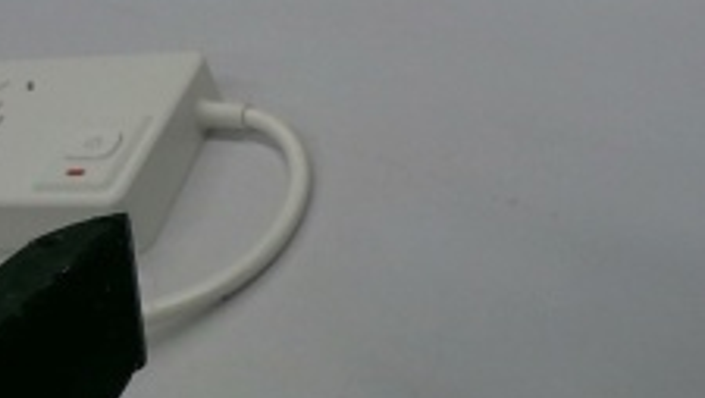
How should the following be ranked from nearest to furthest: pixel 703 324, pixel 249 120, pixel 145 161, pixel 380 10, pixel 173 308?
pixel 703 324 < pixel 173 308 < pixel 145 161 < pixel 249 120 < pixel 380 10

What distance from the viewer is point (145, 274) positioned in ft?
0.749

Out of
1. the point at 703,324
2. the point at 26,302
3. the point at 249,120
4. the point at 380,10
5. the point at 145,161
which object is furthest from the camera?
the point at 380,10

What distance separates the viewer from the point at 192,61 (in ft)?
0.895

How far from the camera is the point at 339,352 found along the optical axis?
0.191 metres

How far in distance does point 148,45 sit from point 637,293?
0.255 m

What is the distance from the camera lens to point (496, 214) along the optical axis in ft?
0.707

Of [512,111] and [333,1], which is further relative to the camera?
[333,1]

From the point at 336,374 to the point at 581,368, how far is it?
2.54 inches

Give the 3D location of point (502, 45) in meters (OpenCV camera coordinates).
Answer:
(0.064, -0.065, 0.283)

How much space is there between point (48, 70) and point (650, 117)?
0.238 meters

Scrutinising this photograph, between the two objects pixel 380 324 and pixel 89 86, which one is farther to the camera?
pixel 89 86

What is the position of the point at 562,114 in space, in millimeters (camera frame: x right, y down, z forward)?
(77, -31, 244)

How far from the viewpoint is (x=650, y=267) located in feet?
0.623

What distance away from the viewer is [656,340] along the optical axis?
0.174 meters

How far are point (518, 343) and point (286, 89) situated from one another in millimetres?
155

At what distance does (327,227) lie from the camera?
0.227 metres

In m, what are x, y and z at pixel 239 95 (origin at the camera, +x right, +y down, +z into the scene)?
(-0.047, -0.044, 0.292)

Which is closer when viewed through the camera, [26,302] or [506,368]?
[26,302]

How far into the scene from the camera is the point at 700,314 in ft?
0.577

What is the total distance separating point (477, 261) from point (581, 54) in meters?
0.114

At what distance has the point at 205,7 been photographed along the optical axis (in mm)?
356

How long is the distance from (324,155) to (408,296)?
75 mm
